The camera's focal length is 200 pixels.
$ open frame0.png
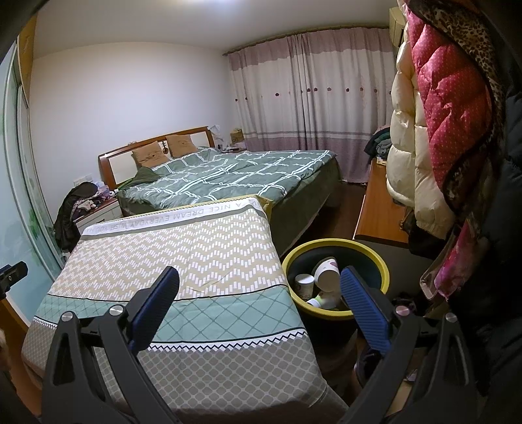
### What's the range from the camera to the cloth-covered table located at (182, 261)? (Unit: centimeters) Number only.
39.3

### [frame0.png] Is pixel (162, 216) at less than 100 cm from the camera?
Yes

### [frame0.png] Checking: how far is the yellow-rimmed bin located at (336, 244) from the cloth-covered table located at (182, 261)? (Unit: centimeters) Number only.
36.3

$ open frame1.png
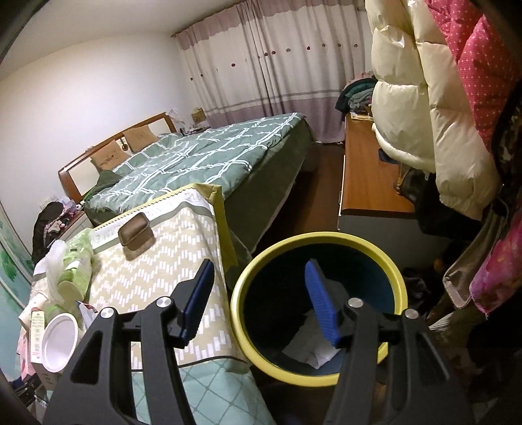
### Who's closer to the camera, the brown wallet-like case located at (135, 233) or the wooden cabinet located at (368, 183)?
brown wallet-like case

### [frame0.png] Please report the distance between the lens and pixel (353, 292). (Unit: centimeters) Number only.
9.3

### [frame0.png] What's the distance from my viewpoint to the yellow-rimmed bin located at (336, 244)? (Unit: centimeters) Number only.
47.3

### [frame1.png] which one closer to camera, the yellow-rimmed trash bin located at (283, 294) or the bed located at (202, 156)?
yellow-rimmed trash bin

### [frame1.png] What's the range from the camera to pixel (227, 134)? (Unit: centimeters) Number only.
172.1

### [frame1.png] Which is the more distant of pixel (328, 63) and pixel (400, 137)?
pixel (328, 63)

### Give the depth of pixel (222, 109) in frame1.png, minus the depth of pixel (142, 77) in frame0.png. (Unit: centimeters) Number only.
97.7

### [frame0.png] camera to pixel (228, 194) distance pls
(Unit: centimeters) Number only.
122.3

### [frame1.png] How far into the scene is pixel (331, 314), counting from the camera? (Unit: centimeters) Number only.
7.1

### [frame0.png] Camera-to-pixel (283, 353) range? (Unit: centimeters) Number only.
20.1

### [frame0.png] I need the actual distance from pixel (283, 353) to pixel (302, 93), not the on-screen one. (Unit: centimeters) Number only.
330.6

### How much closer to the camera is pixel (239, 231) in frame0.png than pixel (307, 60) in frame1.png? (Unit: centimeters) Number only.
159.3

